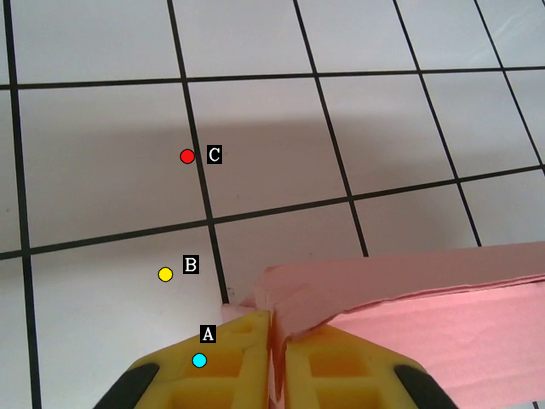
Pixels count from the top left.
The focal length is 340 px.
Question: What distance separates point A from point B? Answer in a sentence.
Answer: Point A and point B are 13.4 centimeters apart.

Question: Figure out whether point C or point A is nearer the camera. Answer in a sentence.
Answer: Of the two, point A and point C, the one nearest the camera is point A.

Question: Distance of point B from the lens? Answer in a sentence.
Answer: The depth of point B is 19.4 centimeters.

